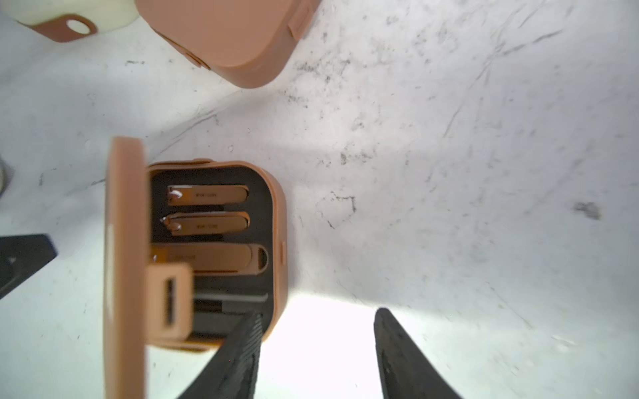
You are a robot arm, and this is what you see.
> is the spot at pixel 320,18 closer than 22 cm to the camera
Yes.
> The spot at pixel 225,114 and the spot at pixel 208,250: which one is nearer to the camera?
The spot at pixel 208,250 is closest.
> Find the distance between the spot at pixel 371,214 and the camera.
Depth: 14.1 cm.
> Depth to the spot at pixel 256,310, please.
I'd estimate 13.2 cm.
